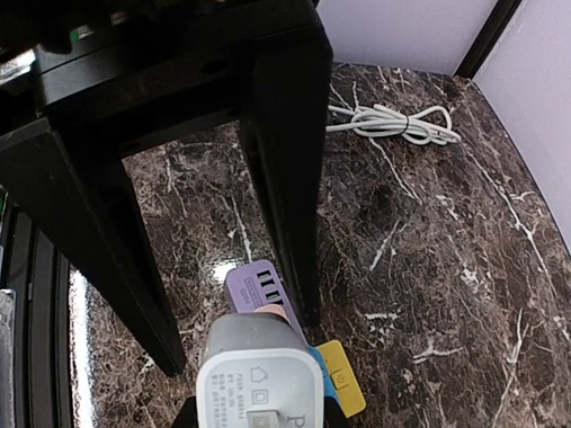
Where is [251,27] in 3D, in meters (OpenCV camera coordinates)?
(-0.007, -0.041, 0.077)

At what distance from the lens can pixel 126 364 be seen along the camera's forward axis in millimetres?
313

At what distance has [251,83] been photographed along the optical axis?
82 millimetres

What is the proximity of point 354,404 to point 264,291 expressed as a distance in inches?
5.35

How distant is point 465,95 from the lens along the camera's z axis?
66.6 centimetres

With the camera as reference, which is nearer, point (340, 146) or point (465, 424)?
point (465, 424)

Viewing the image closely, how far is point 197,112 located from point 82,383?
29.6 cm

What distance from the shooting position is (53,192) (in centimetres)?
7.5

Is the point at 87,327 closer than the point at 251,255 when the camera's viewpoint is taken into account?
Yes

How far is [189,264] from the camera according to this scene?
0.38m

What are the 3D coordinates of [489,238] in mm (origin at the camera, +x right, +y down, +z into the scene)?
(286, 33, 489)

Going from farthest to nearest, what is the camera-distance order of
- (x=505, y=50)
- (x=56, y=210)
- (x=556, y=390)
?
(x=505, y=50) → (x=556, y=390) → (x=56, y=210)

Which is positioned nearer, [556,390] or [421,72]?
[556,390]

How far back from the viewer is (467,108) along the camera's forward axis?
2.107 ft

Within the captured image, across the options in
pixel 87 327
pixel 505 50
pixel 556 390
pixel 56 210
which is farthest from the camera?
pixel 505 50

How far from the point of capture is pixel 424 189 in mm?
505

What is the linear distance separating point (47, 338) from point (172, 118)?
0.30m

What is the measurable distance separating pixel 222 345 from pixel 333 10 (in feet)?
2.03

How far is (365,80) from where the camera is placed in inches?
23.86

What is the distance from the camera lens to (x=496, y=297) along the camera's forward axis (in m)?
0.44

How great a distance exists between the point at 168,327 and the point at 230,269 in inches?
11.16

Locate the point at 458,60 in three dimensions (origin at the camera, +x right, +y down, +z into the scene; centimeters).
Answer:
(37.3, -32.6, 72.5)

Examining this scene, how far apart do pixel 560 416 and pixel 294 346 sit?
519 mm
